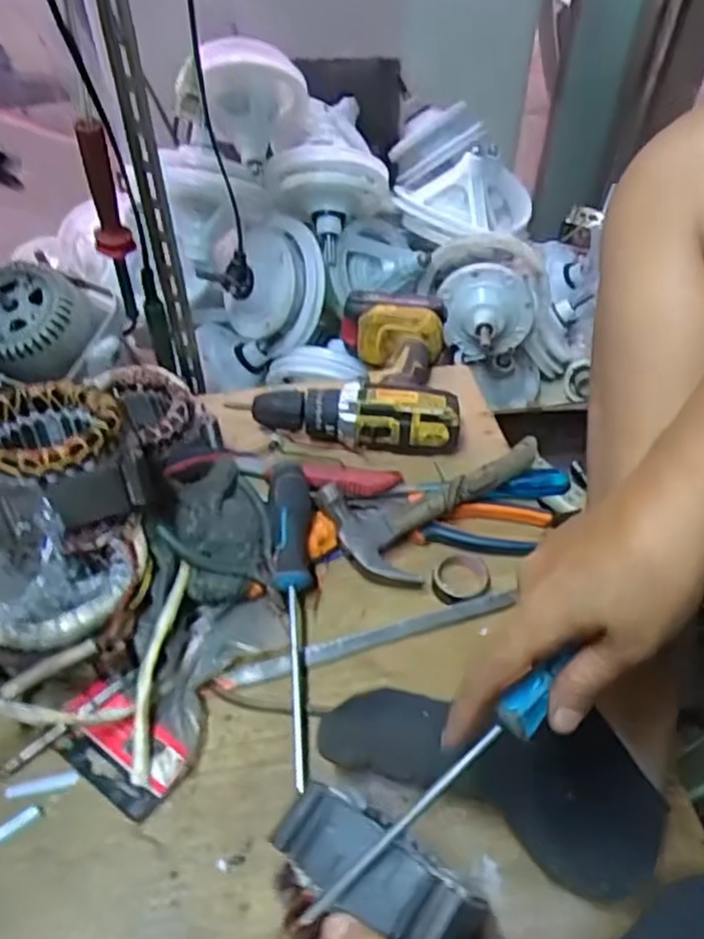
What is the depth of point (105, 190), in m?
0.524
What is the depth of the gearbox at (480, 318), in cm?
86.1
